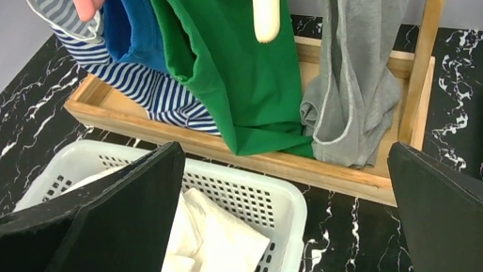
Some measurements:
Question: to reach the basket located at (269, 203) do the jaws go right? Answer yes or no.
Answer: No.

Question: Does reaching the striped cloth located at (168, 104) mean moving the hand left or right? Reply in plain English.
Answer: I'd say left.

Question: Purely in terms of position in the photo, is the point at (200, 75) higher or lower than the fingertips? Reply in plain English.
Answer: In the photo, the point at (200, 75) appears higher than the fingertips.

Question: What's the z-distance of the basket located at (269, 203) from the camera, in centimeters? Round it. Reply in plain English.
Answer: 44 centimetres, roughly.

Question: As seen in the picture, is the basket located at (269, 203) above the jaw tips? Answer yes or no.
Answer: No.

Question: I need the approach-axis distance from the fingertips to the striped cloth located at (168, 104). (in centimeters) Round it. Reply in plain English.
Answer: 23 centimetres along the approach axis.

